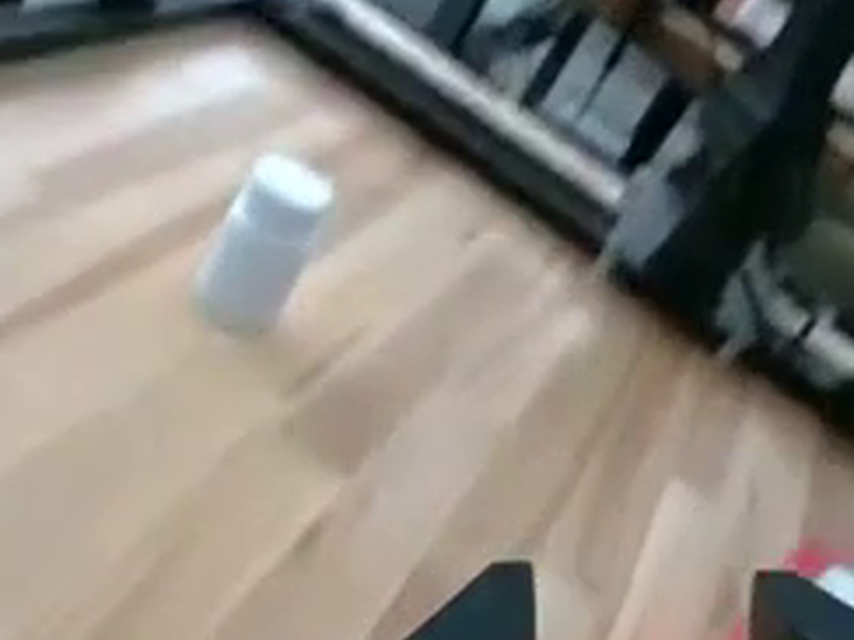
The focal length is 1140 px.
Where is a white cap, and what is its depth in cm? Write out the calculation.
Position in the image: (285, 194)
Edge pixels: (250, 180), (325, 218)
Span in pixels = √((325 - 250)² + (218 - 180)²) = 84 px
Real span ≈ 3.5 cm
Distance = focal length · real span / span in pixels = 1140 · 3.5 / 84 = 47.5 cm
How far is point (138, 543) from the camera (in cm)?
39.4
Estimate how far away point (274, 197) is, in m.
0.485
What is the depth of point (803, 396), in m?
0.824
